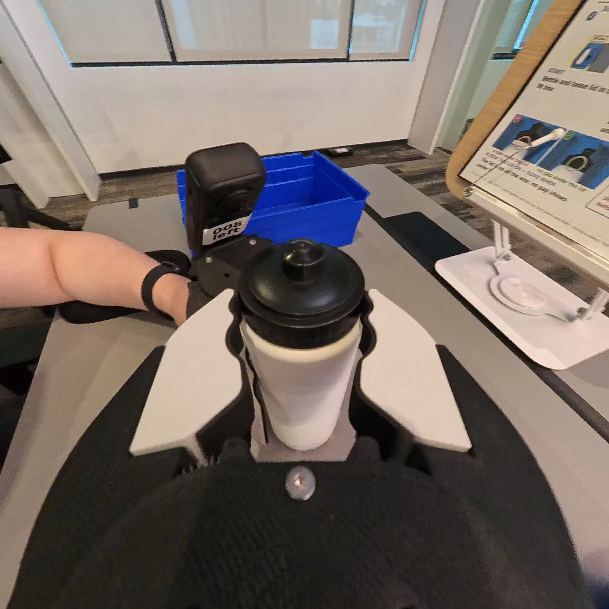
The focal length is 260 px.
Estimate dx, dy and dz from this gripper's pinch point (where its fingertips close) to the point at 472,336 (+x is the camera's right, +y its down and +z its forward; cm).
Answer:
(23.5, 5.0, 20.9)

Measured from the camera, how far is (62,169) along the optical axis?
2.020 meters

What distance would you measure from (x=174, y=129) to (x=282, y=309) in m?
2.888

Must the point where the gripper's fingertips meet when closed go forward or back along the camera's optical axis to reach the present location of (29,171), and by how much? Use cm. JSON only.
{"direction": "forward", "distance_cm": 179.9}

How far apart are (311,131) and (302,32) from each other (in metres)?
0.718

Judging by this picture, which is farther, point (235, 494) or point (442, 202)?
point (442, 202)

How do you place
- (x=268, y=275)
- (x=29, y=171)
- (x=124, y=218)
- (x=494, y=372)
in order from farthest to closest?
(x=29, y=171)
(x=124, y=218)
(x=494, y=372)
(x=268, y=275)

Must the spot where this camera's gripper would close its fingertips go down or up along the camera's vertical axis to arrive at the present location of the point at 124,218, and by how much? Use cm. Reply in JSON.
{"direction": "up", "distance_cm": 17.7}

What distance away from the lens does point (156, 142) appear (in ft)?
7.477

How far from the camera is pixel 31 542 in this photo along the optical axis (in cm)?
4.6

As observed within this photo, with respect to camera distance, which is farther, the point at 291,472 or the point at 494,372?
the point at 494,372

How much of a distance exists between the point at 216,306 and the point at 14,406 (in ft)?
1.895

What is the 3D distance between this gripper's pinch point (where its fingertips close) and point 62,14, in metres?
2.923

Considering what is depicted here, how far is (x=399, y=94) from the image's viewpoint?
276.8 cm

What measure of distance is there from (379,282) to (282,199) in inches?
11.85

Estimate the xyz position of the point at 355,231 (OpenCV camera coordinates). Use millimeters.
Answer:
(93, -135, 472)

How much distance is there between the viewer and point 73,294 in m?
0.336

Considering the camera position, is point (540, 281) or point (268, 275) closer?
point (268, 275)

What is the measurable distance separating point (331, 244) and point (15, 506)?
0.490 metres

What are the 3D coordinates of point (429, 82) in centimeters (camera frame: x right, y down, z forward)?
(132.3, -234.2, 270.1)

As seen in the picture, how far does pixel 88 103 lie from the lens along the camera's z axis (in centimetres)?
196.3

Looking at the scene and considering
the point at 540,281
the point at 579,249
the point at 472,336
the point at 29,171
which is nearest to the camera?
the point at 579,249

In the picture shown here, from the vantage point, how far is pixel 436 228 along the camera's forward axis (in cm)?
53.3

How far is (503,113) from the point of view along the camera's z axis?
1.041 ft

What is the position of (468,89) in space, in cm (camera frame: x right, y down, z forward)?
(172.8, -225.4, 268.4)

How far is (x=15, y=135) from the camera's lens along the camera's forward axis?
180.0 cm

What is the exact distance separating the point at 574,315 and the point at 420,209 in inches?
13.48
